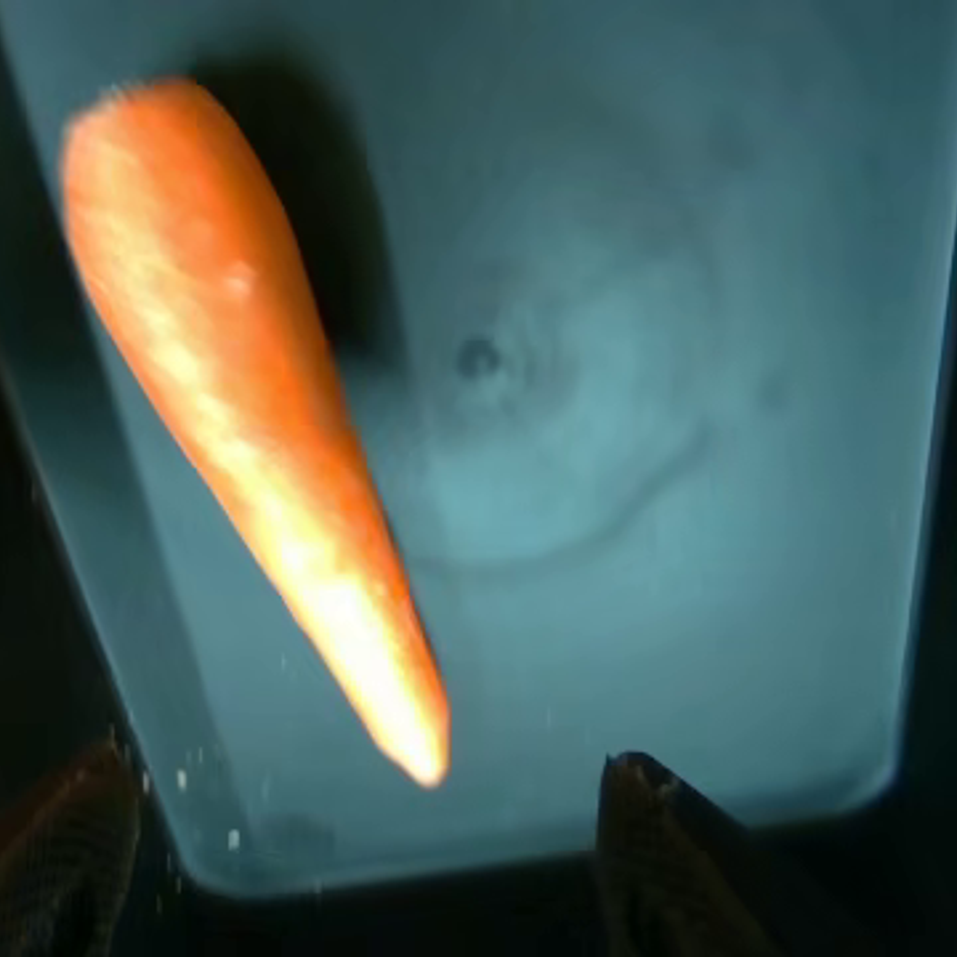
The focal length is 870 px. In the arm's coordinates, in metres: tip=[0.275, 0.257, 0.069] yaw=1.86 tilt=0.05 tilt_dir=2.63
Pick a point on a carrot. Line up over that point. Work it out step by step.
Carrot: at (187, 256)
Where the gripper would land: (353, 589)
Gap right in the picture ~ -0.023 m
Gap up in the picture ~ 0.050 m
Picture right, in the arm's axes = (cos(yaw), sin(yaw)) = (cos(1.86), sin(1.86)) = (-0.285, 0.958)
Picture up, in the arm's axes = (-sin(yaw), cos(yaw)) = (-0.958, -0.285)
Move = gap right * picture right + gap up * picture up = -0.023 * (-0.285, 0.958) + 0.050 * (-0.958, -0.285) = (-0.041, -0.036) m
Goal = tip + move = (0.275, 0.257) + (-0.041, -0.036) = (0.234, 0.221) m
Distance to move = sqrt((-0.041)**2 + (-0.036)**2) = 0.055 m
Lined up already (within 0.02 m)? 0.055 >= 0.02, so no
